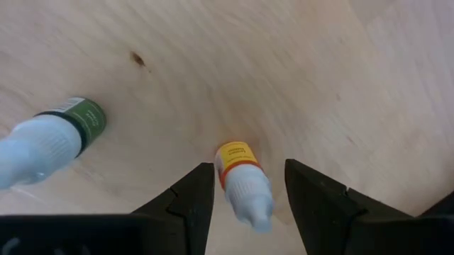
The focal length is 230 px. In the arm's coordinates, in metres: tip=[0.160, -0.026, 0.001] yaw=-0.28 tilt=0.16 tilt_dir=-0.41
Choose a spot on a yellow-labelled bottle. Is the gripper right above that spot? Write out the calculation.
Yellow-labelled bottle: at (241, 180)
Spot straight below the gripper: (250, 167)
Gap right in the image ≈ -0.009 m
Gap up in the image ≈ 0.010 m (measured in the arm's xy plane; from this camera angle, the point appears below the landing spot)
Image right, in the arm's axes = (cos(yaw), sin(yaw)) = (cos(-0.28), sin(-0.28)) = (0.961, -0.276)
Image up, in the arm's axes = (-sin(yaw), cos(yaw)) = (0.276, 0.961)
Move = gap right * image right + gap up * image up = -0.009 * (0.961, -0.276) + 0.010 * (0.276, 0.961) = (-0.006, 0.012) m
Target = tip + move = (0.160, -0.026) + (-0.006, 0.012) = (0.154, -0.014) m
Length of the move = sqrt((-0.006)^2 + 0.012^2) = 0.013 m
Lined up (within 0.02 m)? 0.013 < 0.02, so yes
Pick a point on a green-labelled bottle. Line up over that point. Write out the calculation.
Green-labelled bottle: at (53, 138)
Spot straight below the gripper: (250, 167)
Gap right in the image ≈ -0.067 m
Gap up in the image ≈ 0.030 m
Image right, in the arm's axes = (cos(yaw), sin(yaw)) = (cos(-0.28), sin(-0.28)) = (0.961, -0.276)
Image up, in the arm's axes = (-sin(yaw), cos(yaw)) = (0.276, 0.961)
Move = gap right * image right + gap up * image up = -0.067 * (0.961, -0.276) + 0.030 * (0.276, 0.961) = (-0.056, 0.047) m
Target = tip + move = (0.160, -0.026) + (-0.056, 0.047) = (0.104, 0.021) m
Length of the move = sqrt((-0.056)^2 + 0.047^2) = 0.073 m
Lined up before the move (within 0.02 m)? 0.073 >= 0.02, so no
